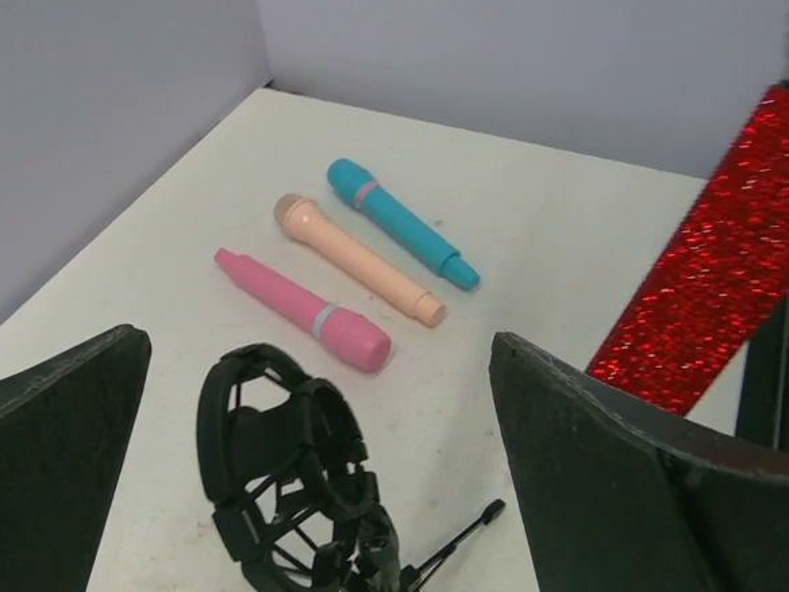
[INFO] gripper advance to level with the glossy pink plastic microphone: 22.0 cm
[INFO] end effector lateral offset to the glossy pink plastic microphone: right by 1.1 cm
